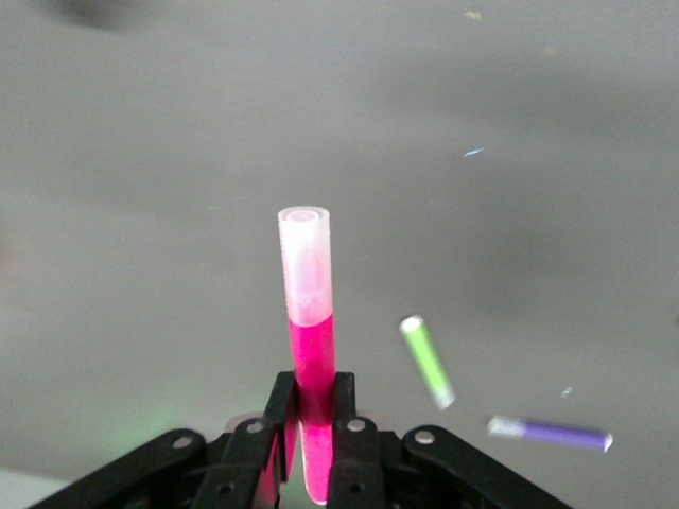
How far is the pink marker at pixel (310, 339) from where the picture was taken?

13.4 centimeters

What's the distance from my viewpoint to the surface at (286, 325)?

43.3 centimeters

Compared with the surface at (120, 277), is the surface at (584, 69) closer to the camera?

yes

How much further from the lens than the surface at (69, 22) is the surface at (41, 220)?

11.2 centimeters

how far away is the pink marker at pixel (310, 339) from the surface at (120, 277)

37.1 centimeters

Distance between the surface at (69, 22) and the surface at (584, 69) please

35.1 centimeters

